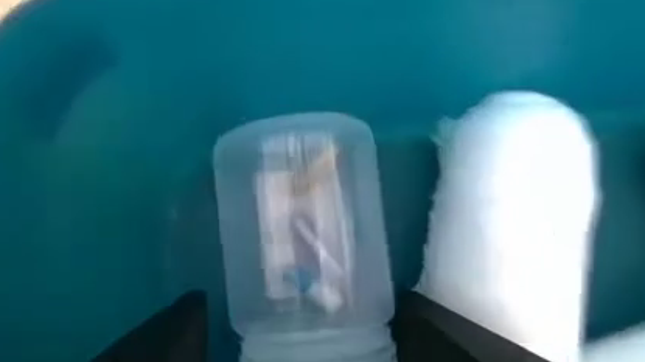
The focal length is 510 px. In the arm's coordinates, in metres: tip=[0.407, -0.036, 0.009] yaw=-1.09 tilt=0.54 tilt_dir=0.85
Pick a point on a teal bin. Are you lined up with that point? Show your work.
Teal bin: at (132, 62)
Spot straight below the gripper: (296, 317)
Gap right in the image ≈ -0.024 m
Gap up in the image ≈ 0.045 m
Image right, in the arm's axes = (cos(yaw), sin(yaw)) = (cos(-1.09), sin(-1.09)) = (0.462, -0.887)
Image up, in the arm's axes = (-sin(yaw), cos(yaw)) = (0.887, 0.462)
Move = gap right · image right + gap up · image up = -0.024 · (0.462, -0.887) + 0.045 · (0.887, 0.462) = (0.029, 0.042) m
Goal = tip + move = (0.407, -0.036) + (0.029, 0.042) = (0.436, 0.006) m
Distance to move = √(0.029² + 0.042²) = 0.051 m
Lined up (within 0.02 m)? 0.051 ≥ 0.02, so no
